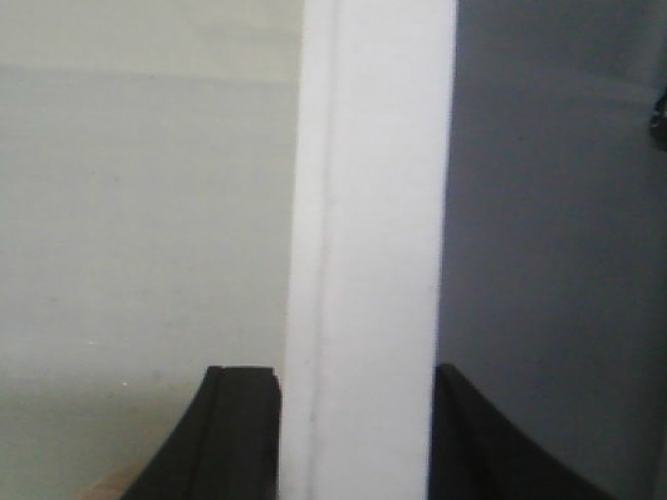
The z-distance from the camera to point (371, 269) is 8.1 cm.
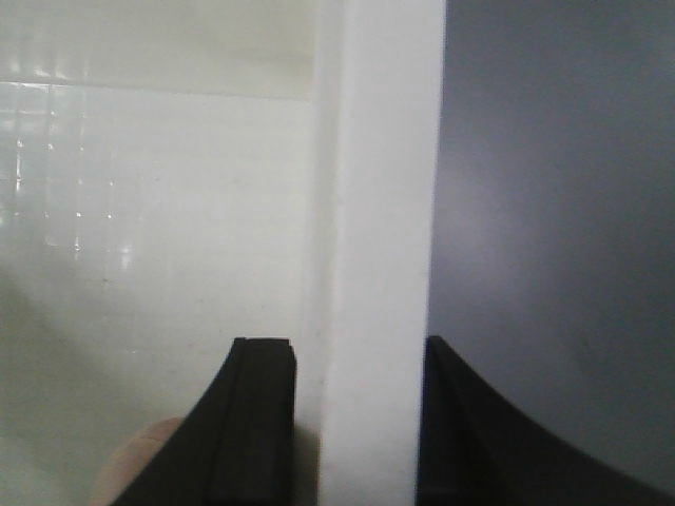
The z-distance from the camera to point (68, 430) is 28.6 cm.
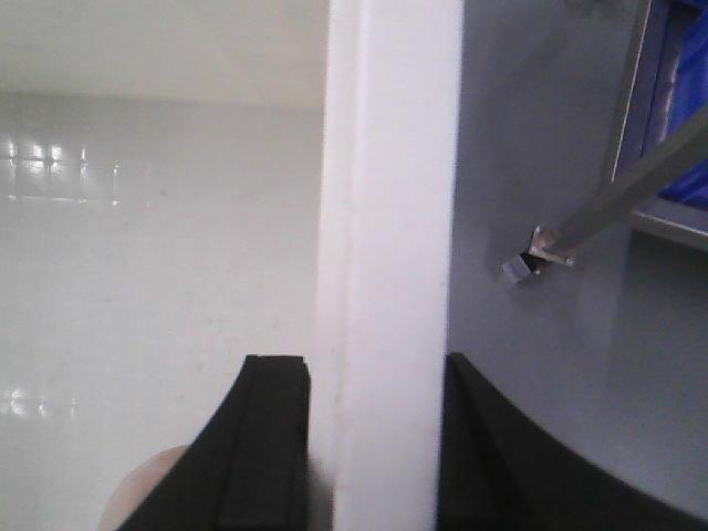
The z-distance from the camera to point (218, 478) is 7.5 cm.
